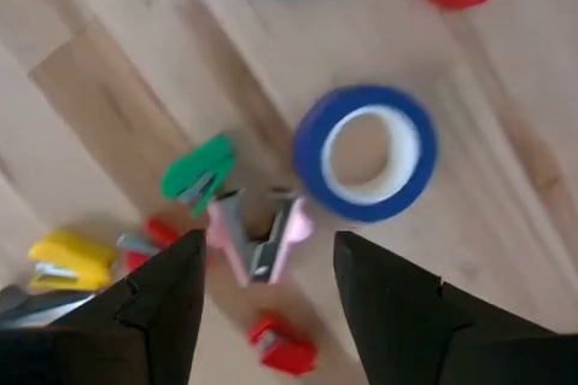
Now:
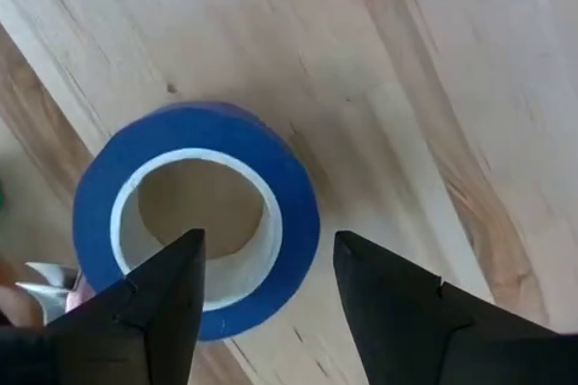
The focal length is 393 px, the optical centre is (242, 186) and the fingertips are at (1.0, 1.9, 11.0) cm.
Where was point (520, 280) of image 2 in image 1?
[553, 184]
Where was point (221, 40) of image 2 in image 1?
[361, 46]
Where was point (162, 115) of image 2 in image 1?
[336, 98]
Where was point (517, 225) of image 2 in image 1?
[548, 146]
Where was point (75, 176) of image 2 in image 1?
[276, 136]
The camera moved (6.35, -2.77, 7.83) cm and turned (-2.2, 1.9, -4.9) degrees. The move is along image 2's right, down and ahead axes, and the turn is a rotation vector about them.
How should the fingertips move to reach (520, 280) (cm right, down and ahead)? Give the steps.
Match in image 1: (553, 184)
Lens distortion: small
Corrected for the turn = (553, 184) rotated by (2.2, -1.9, 4.9) degrees = (532, 195)
Parallax in y = 195 − 280 = -85 px
Pixels from centre = 195 − 186 = 9 px
Depth = (focal length × move down − pixels from centre × move ahead) / parallax = (393 × (-2.77) − 9 × 7.83) / (-85) = (-1088.61 − 70.47) / (-85) = -1159.08 / (-85) = 13.6 cm
Right of the camera ≈ 9.8 cm
Down from the camera ≈ 3.3 cm
From the fingertips = (right, down, depth) − fingertips = (9.8, 3.3, 13.6) − (1.0, 1.9, 11.0) = (8.8, 1.4, 2.6) cm
Between the fingers? no
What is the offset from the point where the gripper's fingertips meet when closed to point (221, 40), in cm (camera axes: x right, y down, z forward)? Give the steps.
Match in image 1: (361, 46)
Lens distortion: small
Corrected for the turn = (361, 46) rotated by (2.2, -1.9, 4.9) degrees = (361, 41)
Parallax in x = 361 − 221 = 140 px
Pixels from centre = 361 − 242 = 119 px
Depth = (focal length × move right − pixels from centre × move ahead) / parallax = (393 × 6.35 − 119 × 7.83) / 140 = (2495.55 − 931.77) / 140 = 1563.78 / 140 = 11.2 cm
Right of the camera = (x − centre x) × depth / focal length = (221 − 242) × 11.2 / 393 = -0.6 cm
Down from the camera = (y − centre y) × depth / focal length = (40 − 186) × 11.2 / 393 = -4.2 cm
From the fingertips = (right, down, depth) − fingertips = (-0.6, -4.2, 11.2) − (1.0, 1.9, 11.0) = (-1.6, -6.1, 0.2) cm
Between the fingers? no
